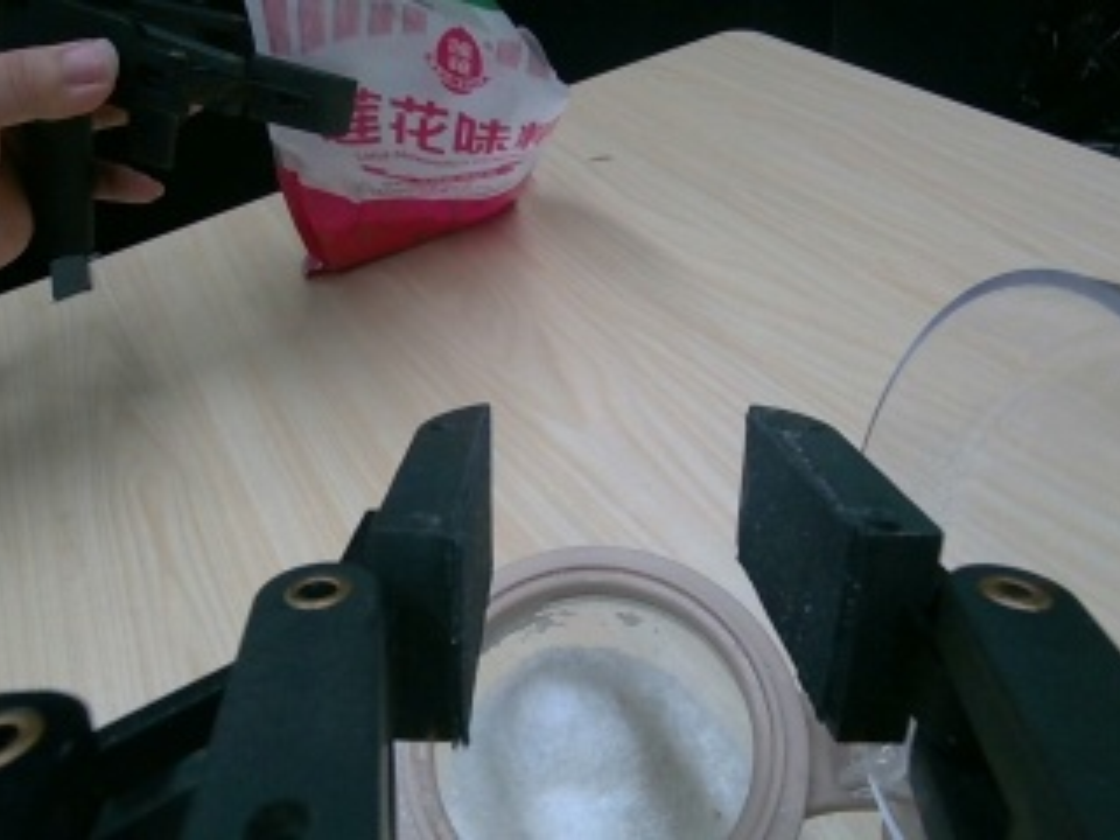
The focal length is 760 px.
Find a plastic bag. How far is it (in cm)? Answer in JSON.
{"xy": [421, 173], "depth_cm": 37.0}
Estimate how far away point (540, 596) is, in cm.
16.5
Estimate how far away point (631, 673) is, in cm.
17.5
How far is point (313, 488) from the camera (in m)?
0.32
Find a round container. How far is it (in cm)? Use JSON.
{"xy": [642, 719], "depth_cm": 17.1}
